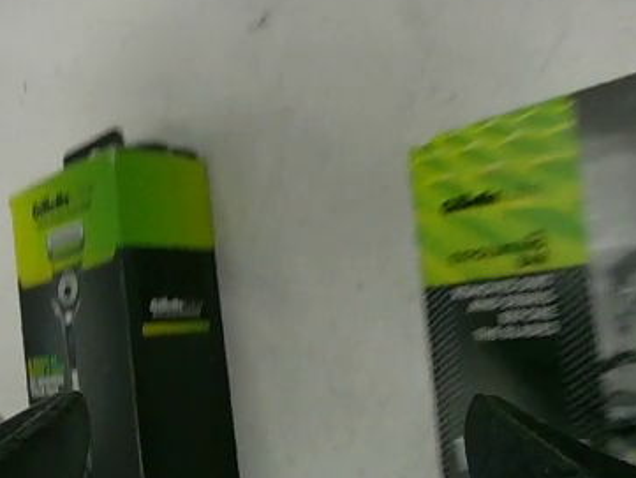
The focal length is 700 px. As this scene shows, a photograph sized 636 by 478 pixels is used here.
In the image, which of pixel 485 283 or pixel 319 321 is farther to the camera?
pixel 319 321

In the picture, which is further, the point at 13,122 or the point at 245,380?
the point at 13,122

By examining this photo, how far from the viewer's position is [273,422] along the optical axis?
1.012 ft

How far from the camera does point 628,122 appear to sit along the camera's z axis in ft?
0.55

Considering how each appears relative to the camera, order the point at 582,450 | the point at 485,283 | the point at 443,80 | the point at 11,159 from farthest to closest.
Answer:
the point at 11,159
the point at 443,80
the point at 485,283
the point at 582,450

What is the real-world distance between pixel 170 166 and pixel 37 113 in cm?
17.6

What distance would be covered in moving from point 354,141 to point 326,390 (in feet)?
0.34

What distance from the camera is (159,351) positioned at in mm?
301

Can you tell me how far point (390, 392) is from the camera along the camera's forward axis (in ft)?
0.89

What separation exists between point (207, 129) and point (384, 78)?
0.10 metres

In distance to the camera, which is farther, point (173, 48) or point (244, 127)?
point (173, 48)

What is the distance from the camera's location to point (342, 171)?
11.42 inches

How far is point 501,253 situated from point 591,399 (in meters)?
0.04

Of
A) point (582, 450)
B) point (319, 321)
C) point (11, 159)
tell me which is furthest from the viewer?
point (11, 159)

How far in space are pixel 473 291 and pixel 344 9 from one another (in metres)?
0.15

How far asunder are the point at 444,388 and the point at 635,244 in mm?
63

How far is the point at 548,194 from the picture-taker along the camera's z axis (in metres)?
0.18

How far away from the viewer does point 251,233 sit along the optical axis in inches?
12.71

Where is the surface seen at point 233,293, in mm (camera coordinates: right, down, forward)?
(-40, 26, 328)

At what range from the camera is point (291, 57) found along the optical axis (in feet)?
1.02

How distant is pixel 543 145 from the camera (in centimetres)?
18.0

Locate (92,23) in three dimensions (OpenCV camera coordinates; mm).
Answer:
(-133, -126, 415)

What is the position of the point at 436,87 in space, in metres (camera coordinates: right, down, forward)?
(0.043, -0.055, 0.264)
